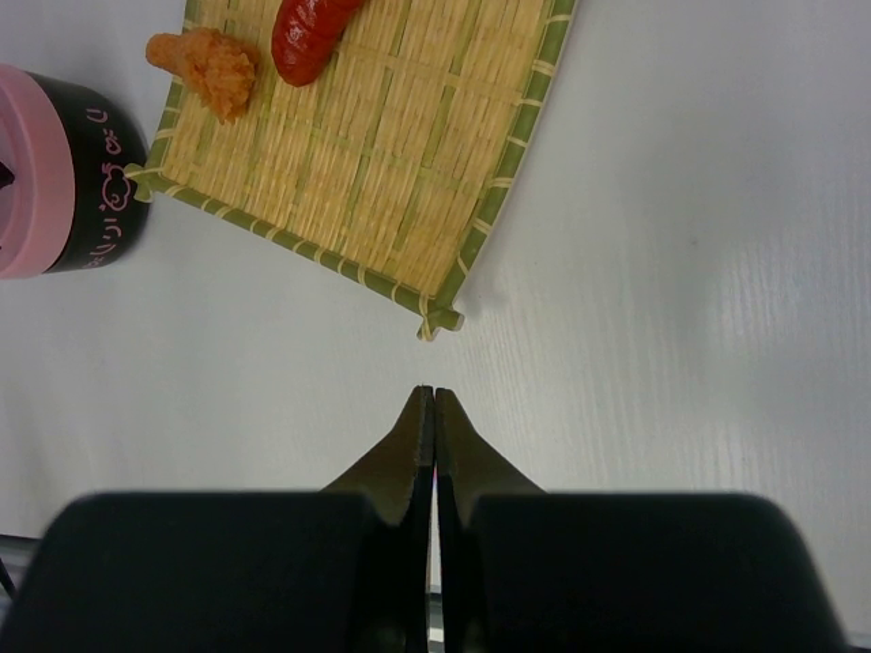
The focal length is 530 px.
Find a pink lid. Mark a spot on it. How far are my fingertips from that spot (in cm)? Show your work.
Where the fingertips would meet: pixel (434, 401), depth ~ 14.9 cm
Pink lid: pixel (37, 204), depth ~ 28.2 cm
Forward = object depth - fingertip depth = 28.2 - 14.9 = 13.3 cm
Right of the fingertips ~ -21.4 cm
Down from the fingertips ~ -8.8 cm
Straight-line distance = sqrt(forward**2 + right**2 + down**2) = sqrt(13.3**2 + (-21.4)**2 + (-8.8)**2) = 26.7 cm
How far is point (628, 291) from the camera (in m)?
0.23
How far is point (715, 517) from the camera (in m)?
0.03
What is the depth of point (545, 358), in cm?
25.2
